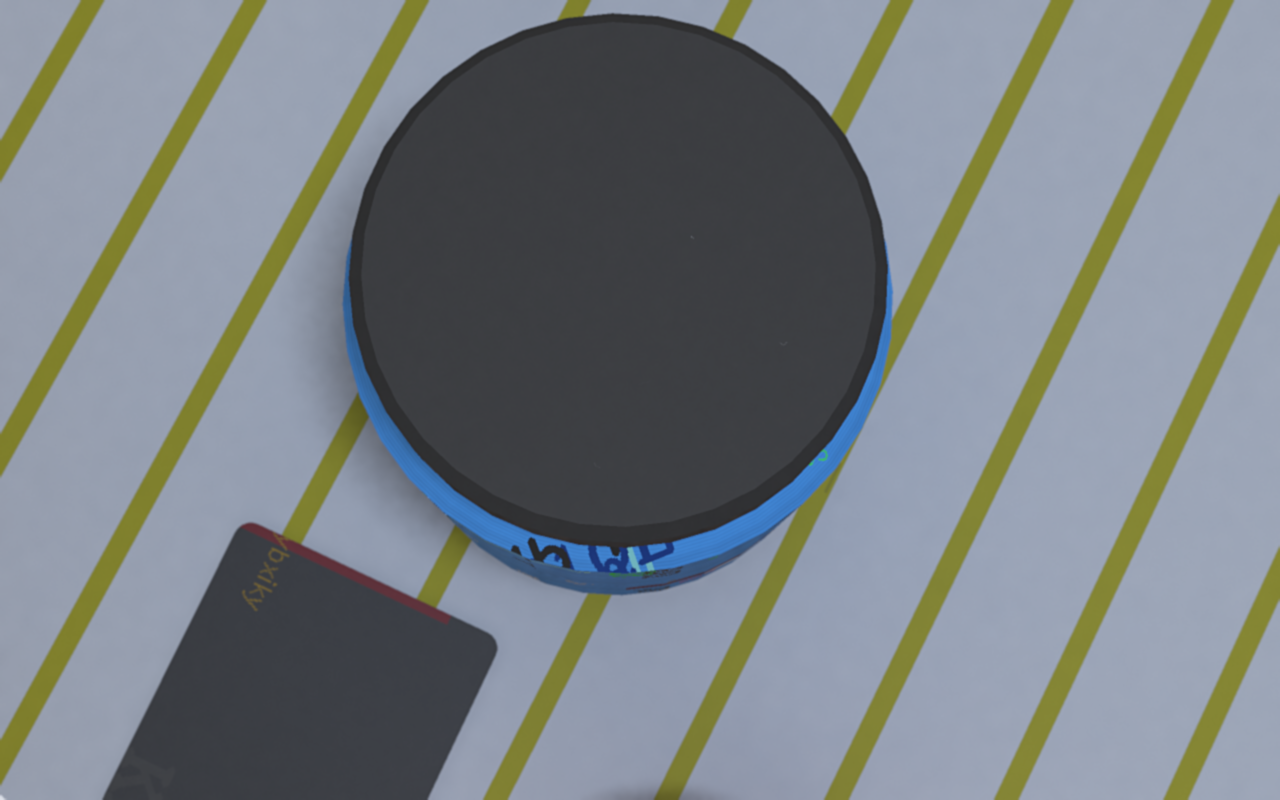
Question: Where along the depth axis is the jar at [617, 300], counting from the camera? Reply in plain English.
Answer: I'd estimate 268mm.

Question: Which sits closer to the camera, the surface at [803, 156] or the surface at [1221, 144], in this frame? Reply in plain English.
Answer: I'd say the surface at [803, 156].

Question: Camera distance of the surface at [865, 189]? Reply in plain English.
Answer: About 272mm.

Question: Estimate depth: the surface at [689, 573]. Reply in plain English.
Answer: That's 319mm.

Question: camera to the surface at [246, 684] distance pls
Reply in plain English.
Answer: About 361mm.

